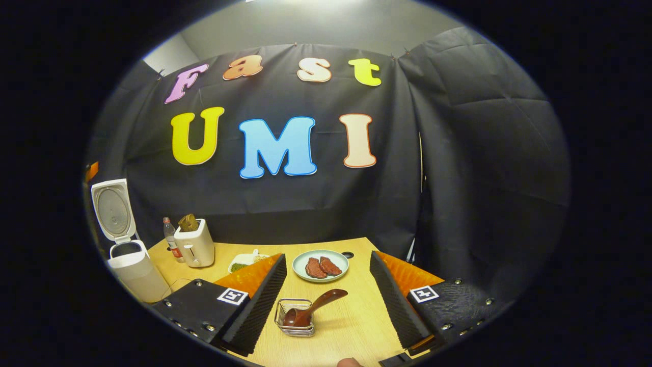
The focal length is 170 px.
the spot at pixel x=368, y=252 depth value (cm):
61.4
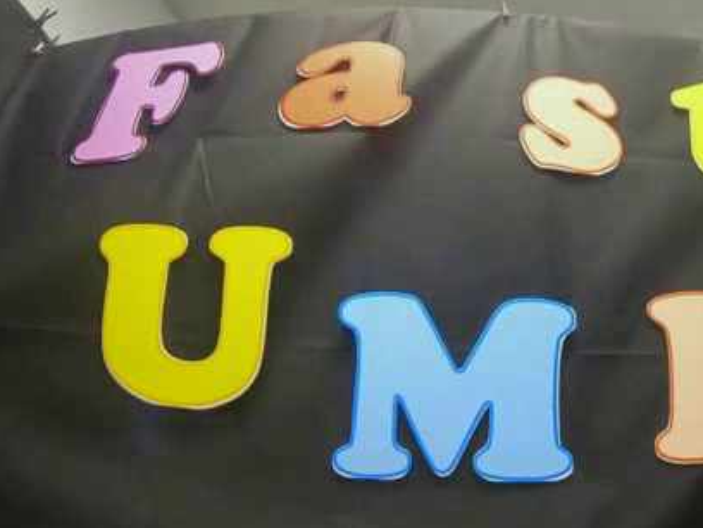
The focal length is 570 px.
the spot at pixel x=228, y=40 depth value (cm):
106.9
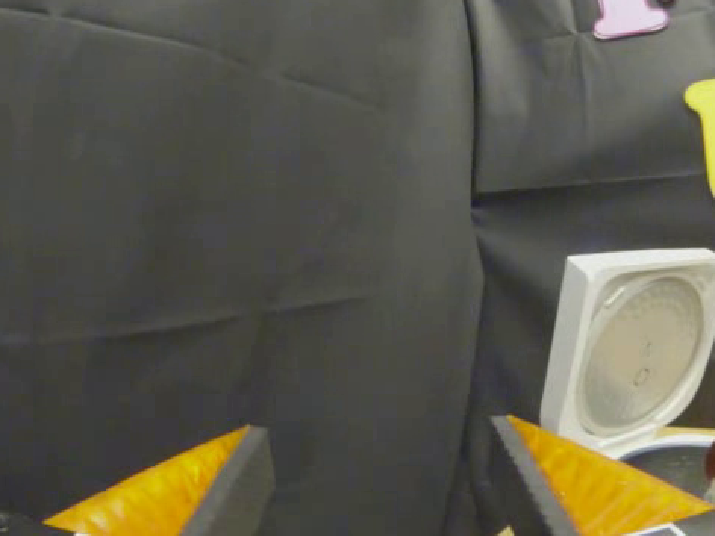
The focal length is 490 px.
the spot at pixel x=477, y=109 depth value (cm):
119.4
